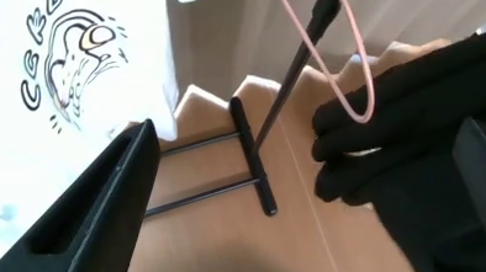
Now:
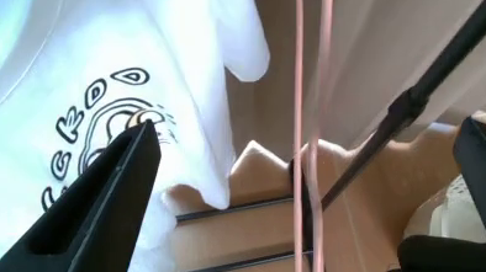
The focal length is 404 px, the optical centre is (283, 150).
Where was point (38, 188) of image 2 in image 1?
[17, 81]
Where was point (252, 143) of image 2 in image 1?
[191, 87]
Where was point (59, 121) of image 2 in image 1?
[28, 18]
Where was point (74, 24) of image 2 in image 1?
out of view
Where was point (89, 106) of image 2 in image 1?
[49, 12]
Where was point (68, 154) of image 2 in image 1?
[36, 55]
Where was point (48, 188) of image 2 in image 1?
[25, 81]
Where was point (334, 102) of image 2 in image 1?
[266, 36]
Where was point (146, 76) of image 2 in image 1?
out of view
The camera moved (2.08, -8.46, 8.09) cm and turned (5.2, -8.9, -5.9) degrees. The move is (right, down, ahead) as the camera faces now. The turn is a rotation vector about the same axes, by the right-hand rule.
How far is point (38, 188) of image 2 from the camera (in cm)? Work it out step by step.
In image 1: (17, 81)
Lens distortion: too large to triangulate
Estimated depth ≈ 33.4 cm
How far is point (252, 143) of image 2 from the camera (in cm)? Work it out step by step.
In image 1: (191, 87)
Lens distortion: small
With the camera's turn undone = (191, 87) rotated by (-5.2, 8.9, 5.9) degrees = (261, 119)
Shift in y = 119 - 143 = -24 px
Pixels from centre = 119 - 150 = -31 px
Depth = (focal length * move down - pixels from centre * move ahead) / shift = (404 * (-8.46) - (-31) * 8.09) / (-24) = (-3417.84 - (-250.79)) / (-24) = -3167.05 / (-24) = 132.0 cm
